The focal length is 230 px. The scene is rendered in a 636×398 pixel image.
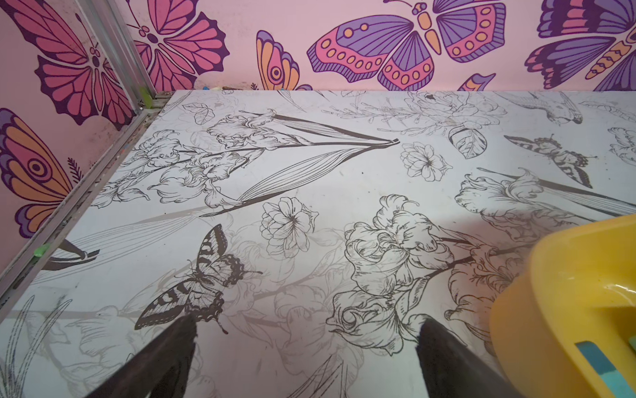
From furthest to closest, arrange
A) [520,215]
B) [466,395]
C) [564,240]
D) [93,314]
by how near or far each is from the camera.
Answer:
[520,215] → [93,314] → [564,240] → [466,395]

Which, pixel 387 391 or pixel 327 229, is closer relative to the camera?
pixel 387 391

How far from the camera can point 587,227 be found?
0.15m

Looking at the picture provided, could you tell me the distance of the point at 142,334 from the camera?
16.7 centimetres

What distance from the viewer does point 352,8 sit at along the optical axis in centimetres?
34.2

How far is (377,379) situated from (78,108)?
0.48 m

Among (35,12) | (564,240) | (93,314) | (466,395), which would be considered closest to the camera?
(466,395)

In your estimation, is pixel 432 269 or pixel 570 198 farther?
pixel 570 198

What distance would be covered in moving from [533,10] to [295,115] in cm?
36.7

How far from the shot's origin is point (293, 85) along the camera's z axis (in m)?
0.42

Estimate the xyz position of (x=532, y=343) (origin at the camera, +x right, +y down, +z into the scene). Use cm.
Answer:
(11.2, 7.1, 12.5)

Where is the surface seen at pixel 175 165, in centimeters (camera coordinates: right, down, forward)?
(-17.2, -3.8, 27.9)

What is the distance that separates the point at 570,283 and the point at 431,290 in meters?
0.10

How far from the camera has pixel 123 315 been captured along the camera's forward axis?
0.571 feet

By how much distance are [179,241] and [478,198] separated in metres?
0.30

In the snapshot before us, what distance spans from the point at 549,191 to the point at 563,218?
0.03 metres

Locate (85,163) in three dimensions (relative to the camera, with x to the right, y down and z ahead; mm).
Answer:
(-345, -49, 337)

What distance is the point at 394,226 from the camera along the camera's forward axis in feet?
0.73

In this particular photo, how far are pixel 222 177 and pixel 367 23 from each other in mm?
302

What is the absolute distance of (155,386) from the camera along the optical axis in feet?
0.23

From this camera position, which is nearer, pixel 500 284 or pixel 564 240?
pixel 564 240

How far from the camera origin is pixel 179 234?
218 millimetres

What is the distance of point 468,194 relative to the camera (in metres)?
0.25
